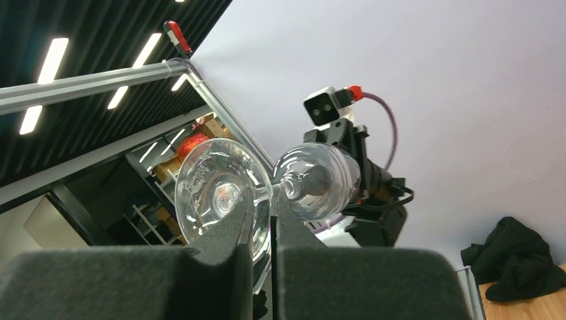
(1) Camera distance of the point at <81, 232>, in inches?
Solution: 142.2 in
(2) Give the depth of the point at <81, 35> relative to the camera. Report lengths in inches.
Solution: 84.9 in
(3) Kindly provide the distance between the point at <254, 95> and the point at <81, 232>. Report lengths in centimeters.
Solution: 383.4 cm
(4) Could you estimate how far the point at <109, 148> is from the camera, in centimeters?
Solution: 419.3 cm
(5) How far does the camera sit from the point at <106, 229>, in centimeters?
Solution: 426.2 cm
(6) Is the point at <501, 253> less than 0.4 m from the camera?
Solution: no
